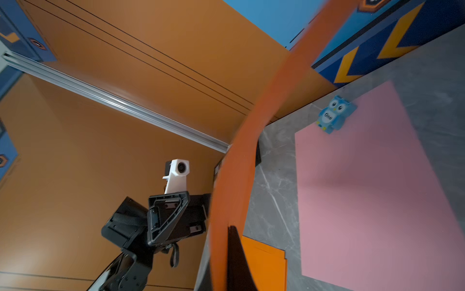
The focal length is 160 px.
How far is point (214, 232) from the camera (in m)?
0.081
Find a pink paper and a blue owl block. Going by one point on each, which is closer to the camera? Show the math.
Pink paper: pixel (381, 235), depth ≈ 22.3 cm
Blue owl block: pixel (333, 115), depth ≈ 33.6 cm
Depths: 22.3 < 33.6
Closer: pink paper
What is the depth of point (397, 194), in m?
0.224
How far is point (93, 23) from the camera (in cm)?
40.4
